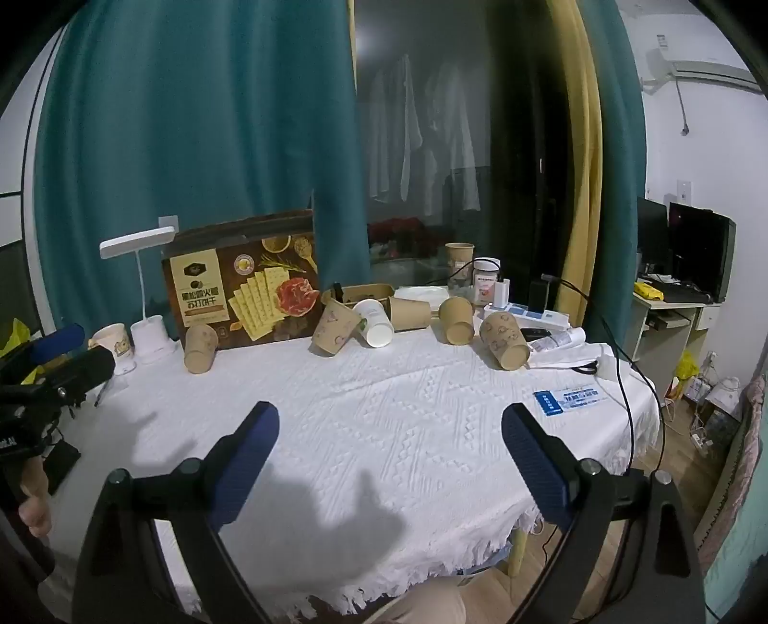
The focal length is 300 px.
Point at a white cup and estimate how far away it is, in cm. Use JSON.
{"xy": [375, 323], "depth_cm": 54.0}
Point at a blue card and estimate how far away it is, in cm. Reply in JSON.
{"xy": [567, 401], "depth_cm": 36.4}
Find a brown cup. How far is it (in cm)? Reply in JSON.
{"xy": [408, 313], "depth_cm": 58.6}
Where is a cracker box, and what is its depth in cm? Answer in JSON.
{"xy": [248, 284], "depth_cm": 53.6}
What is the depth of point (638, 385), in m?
0.354
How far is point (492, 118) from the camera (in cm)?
105.6
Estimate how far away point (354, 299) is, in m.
0.707
